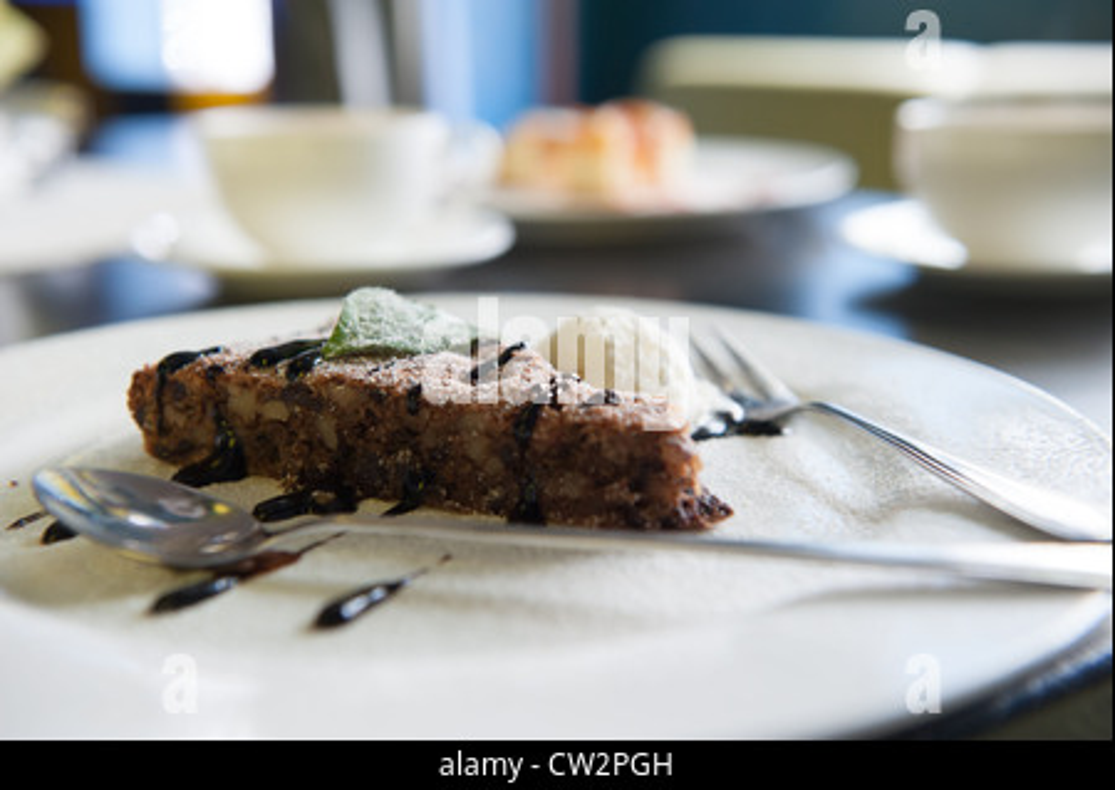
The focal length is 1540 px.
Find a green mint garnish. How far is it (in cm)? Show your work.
Location: (392, 328)
Edges: (335, 325), (474, 330)
Span in the image = √((474 - 335)² + (330 - 325)²) = 139 px
Physical span ≈ 3.4 cm
Depth = focal length × physical span / span in the image = 1540 × 3.4 / 139 = 37.7 cm
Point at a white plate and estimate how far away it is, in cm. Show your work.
Location: (320, 273)
Edges: (142, 253), (514, 238)
Span in the image = √((514 - 142)² + (253 - 238)²) = 372 px
Physical span ≈ 12.6 cm
Depth = focal length × physical span / span in the image = 1540 × 12.6 / 372 = 52.2 cm
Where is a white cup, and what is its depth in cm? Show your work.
Location: (338, 174)
Edges: (211, 177), (491, 167)
Span in the image = √((491 - 211)² + (177 - 167)²) = 280 px
Physical span ≈ 9.6 cm
Depth = focal length × physical span / span in the image = 1540 × 9.6 / 280 = 52.8 cm
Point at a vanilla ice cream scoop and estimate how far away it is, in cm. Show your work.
Location: (630, 357)
Edges: (556, 330), (712, 392)
Span in the image = √((712 - 556)² + (392 - 330)²) = 168 px
Physical span ≈ 4.3 cm
Depth = focal length × physical span / span in the image = 1540 × 4.3 / 168 = 39.4 cm
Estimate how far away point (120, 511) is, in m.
0.327
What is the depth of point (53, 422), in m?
0.377
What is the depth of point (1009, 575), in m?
0.294
